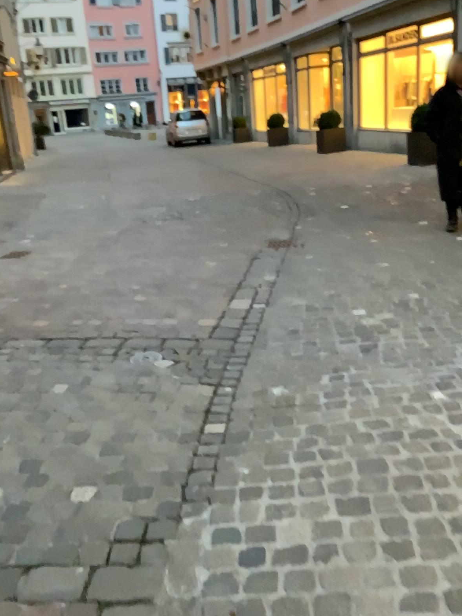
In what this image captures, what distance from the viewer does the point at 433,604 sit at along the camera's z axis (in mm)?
1604

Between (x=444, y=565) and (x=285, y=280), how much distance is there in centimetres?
322

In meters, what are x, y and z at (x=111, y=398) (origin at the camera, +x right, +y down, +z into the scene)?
(-0.58, 0.43, 3.01)

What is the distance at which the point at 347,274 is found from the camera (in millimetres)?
4838

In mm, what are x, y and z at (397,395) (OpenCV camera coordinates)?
(728, 381, 2737)

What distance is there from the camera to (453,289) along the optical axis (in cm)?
420

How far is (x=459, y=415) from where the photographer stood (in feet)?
8.19

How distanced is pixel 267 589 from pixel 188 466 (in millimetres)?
739

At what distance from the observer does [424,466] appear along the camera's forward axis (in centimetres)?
219

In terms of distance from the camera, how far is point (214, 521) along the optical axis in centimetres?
204

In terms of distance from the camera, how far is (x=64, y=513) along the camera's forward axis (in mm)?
2132

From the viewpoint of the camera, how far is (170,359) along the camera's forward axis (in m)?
3.45

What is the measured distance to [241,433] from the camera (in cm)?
260

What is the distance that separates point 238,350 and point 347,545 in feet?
5.71

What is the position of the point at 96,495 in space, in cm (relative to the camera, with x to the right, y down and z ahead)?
(-48, 67, 223)

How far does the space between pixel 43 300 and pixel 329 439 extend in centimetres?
292

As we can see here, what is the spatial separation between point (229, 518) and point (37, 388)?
1500mm
